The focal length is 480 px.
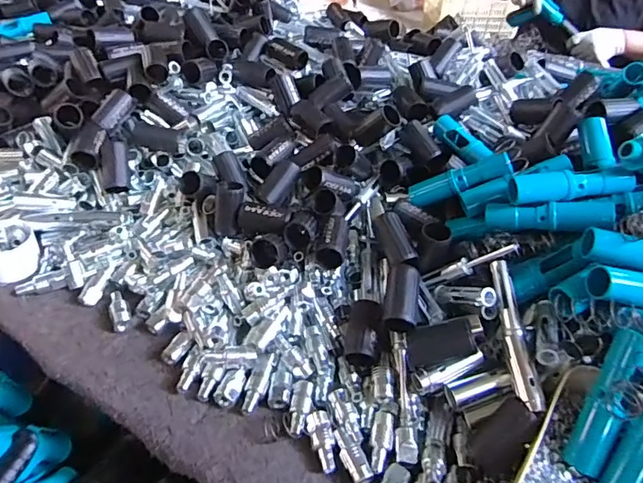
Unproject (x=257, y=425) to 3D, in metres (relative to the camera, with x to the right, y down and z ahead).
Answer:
(-0.062, 0.177, 0.476)

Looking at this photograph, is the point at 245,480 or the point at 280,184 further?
the point at 280,184

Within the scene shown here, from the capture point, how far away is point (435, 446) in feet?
1.476

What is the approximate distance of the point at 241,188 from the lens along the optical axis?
0.588 metres

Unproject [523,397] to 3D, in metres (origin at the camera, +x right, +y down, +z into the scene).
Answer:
(0.177, 0.136, 0.426)

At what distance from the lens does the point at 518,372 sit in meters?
0.437

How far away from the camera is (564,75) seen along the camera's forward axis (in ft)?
2.496

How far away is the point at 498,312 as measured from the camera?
472mm

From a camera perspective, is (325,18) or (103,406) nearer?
(103,406)

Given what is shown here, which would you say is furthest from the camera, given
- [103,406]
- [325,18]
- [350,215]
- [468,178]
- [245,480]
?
[325,18]

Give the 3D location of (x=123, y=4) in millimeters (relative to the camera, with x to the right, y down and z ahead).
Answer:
(-410, -491, 989)

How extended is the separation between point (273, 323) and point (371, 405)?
13.0 centimetres

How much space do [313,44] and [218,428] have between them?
62.3 centimetres

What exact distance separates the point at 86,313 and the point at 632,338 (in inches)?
21.32

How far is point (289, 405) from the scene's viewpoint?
0.478 meters

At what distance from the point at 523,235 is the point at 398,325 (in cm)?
16.6

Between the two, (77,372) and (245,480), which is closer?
(245,480)

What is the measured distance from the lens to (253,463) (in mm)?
450

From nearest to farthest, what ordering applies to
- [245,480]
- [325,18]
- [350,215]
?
[245,480]
[350,215]
[325,18]

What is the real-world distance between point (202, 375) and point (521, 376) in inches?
12.02

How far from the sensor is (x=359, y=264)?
1.905 ft

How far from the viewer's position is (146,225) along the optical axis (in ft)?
2.063

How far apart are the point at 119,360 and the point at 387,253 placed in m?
0.308
